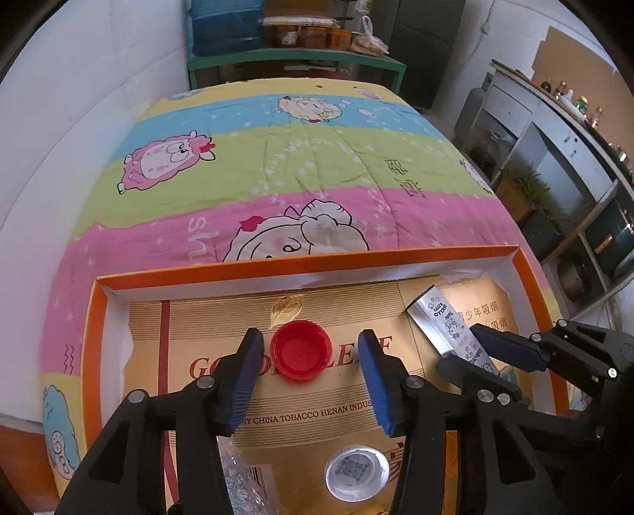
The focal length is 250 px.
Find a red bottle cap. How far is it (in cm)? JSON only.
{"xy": [300, 346], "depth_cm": 12.5}
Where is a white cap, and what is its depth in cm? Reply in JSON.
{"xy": [357, 471], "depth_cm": 9.0}
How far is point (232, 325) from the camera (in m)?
0.128
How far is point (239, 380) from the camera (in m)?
0.082
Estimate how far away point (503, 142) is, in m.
0.898
